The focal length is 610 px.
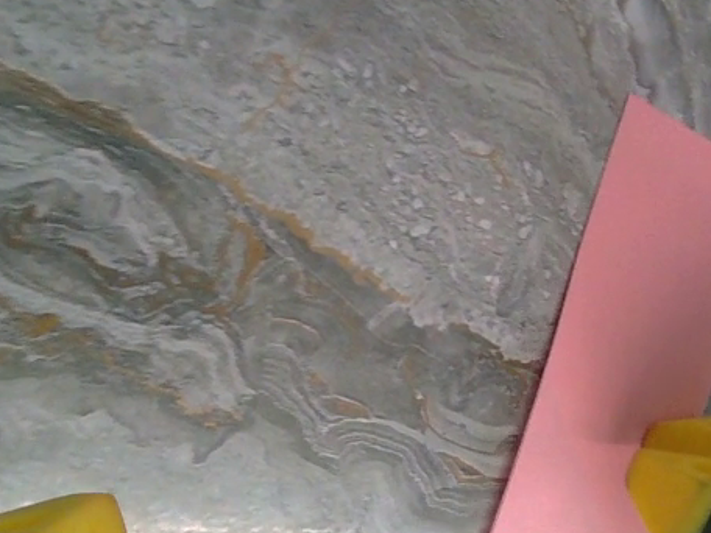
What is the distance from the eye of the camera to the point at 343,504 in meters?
0.183

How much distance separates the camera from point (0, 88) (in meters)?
0.132

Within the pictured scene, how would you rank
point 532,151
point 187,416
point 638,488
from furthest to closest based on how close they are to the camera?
point 638,488 > point 532,151 > point 187,416

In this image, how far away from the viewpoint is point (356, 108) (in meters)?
0.162

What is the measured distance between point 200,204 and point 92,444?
6.4cm

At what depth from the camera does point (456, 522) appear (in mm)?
203

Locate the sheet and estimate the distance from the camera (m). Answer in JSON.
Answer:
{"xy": [636, 373], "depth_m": 0.225}

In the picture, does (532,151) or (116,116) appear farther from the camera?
(532,151)

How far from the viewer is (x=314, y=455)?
17.6cm

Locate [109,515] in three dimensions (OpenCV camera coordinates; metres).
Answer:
(-0.036, 0.037, 0.092)

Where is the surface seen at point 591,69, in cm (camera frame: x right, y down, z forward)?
(7.5, -6.3, 19.0)

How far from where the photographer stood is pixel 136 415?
0.506 ft

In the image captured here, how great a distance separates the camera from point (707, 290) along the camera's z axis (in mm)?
234

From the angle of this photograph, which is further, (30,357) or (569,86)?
(569,86)

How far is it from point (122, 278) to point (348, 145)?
65 mm

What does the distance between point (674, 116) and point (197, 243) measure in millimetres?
168

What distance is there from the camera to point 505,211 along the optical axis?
0.614 ft

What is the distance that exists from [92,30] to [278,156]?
47mm
